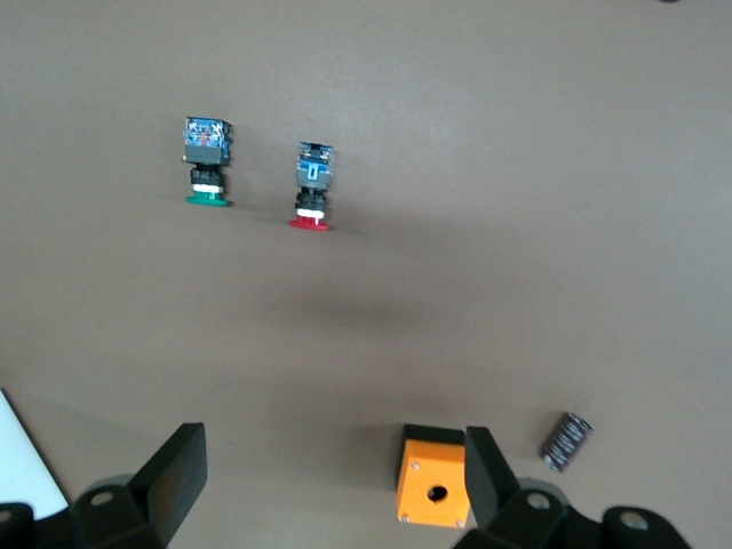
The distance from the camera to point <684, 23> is 15.8 inches.
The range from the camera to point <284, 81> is 16.2 inches.
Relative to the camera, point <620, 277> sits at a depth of 18.2 inches.
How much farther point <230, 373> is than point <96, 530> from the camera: 15.4 inches.
